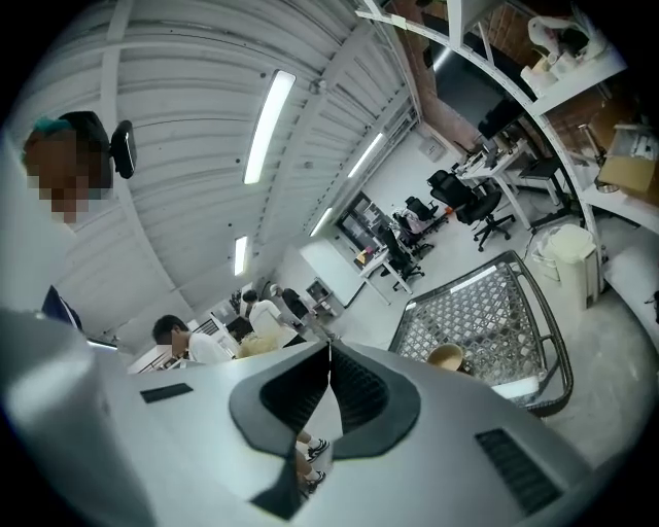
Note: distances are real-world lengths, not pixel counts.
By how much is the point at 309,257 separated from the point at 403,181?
3536 mm

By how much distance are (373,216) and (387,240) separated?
104.24 inches

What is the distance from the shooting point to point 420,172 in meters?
3.62

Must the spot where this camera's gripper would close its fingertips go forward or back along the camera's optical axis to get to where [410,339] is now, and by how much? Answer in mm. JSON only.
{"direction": "forward", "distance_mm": 470}

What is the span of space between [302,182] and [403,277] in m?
2.55

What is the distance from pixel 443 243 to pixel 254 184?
133.51 inches

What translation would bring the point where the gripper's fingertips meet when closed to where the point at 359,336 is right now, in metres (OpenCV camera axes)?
(0.467, 1.114, 2.228)

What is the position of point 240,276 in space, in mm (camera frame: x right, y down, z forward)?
(-2314, 333, 3634)

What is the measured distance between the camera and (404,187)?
13.278ft

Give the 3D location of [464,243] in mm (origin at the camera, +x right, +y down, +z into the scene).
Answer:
(2033, -303, 1925)

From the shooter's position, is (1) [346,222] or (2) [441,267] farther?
(1) [346,222]

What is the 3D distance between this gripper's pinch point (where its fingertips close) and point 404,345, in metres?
0.63

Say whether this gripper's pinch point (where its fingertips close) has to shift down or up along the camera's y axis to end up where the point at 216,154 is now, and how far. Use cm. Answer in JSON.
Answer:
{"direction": "up", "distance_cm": 119.2}

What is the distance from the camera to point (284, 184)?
2.17 meters

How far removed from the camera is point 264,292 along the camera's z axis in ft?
17.07

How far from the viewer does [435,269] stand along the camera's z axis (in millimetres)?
2159

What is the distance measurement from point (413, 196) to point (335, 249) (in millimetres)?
2880

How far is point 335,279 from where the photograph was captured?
4.47 meters

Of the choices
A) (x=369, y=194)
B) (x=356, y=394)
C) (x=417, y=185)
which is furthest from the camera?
(x=369, y=194)

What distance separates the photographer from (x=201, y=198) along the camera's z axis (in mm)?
1449

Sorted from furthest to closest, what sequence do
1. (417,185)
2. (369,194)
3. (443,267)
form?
(369,194) > (417,185) > (443,267)

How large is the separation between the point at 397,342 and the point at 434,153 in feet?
15.93

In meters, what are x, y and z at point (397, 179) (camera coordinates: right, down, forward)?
(1.962, -2.462, 4.037)

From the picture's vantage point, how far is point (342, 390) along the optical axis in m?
0.09

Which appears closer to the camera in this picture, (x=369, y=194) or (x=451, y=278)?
(x=451, y=278)

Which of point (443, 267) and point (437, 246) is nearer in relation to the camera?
point (443, 267)

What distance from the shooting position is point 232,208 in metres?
1.96
